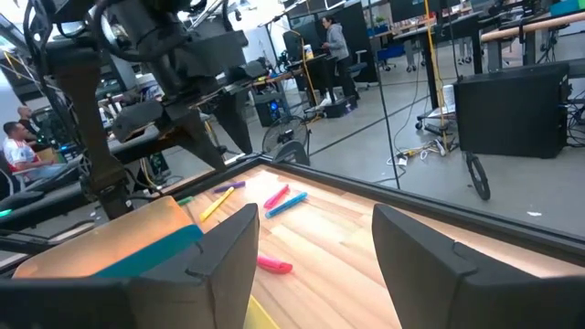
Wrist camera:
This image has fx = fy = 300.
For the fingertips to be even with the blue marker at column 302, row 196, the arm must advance 400 mm.
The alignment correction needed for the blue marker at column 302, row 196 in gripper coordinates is 12 mm to the right and 191 mm down.
